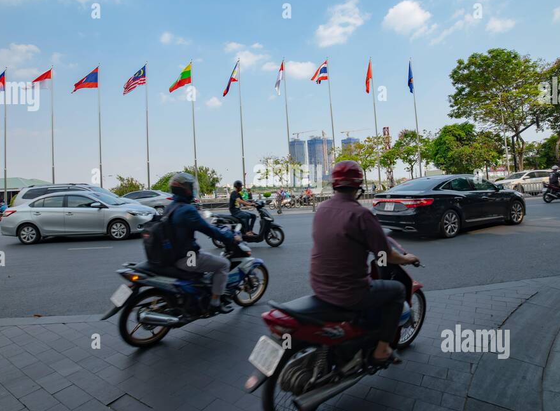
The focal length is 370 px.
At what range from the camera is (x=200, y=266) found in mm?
4108

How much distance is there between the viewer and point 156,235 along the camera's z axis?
3.87m

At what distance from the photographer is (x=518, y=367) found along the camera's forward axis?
123 inches

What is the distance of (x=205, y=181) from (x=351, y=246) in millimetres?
73887

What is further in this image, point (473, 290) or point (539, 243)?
point (539, 243)

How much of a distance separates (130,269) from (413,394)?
2.90m

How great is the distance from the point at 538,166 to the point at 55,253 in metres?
55.7

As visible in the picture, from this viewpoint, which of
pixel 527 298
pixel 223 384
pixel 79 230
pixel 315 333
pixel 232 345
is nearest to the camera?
pixel 315 333

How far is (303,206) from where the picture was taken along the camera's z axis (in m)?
31.9

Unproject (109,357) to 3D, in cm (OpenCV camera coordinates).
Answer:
(-164, 146, 361)

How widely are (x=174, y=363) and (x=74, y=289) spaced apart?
3412mm

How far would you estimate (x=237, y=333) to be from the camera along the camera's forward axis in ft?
13.5

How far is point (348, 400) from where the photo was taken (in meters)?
2.78

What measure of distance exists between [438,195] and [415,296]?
6.10 meters

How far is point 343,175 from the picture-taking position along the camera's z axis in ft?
8.90

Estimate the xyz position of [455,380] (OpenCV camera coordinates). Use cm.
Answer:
(142, 141, 296)

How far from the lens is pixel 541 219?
1164 centimetres

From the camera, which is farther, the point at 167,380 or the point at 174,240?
the point at 174,240

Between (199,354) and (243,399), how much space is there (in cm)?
97

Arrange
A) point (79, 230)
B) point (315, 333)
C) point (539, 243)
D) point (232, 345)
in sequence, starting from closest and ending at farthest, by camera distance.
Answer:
point (315, 333) < point (232, 345) < point (539, 243) < point (79, 230)

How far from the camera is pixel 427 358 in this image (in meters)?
3.34

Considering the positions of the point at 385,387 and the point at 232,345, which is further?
the point at 232,345

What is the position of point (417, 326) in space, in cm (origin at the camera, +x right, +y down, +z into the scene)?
(137, 120, 366)
